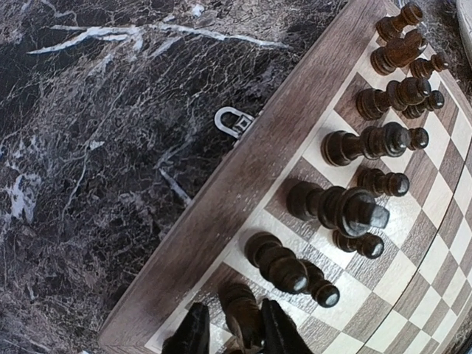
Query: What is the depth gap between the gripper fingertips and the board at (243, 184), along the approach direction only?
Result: Approx. 39 mm.
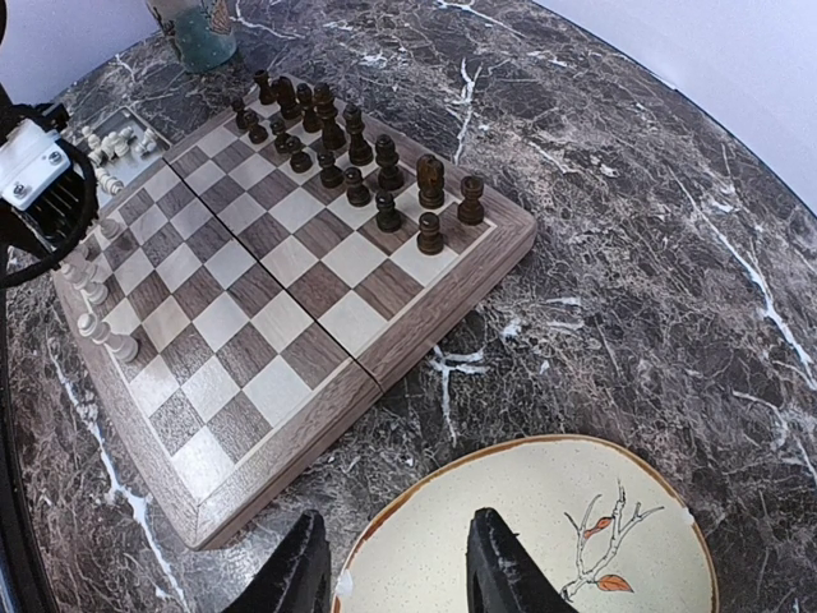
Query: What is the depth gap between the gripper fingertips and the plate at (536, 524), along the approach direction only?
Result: Approx. 70 mm.
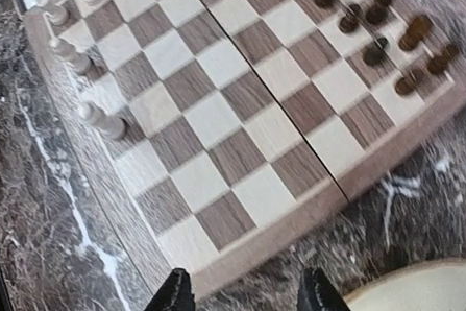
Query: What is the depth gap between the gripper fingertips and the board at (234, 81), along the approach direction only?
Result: Approx. 168 mm.
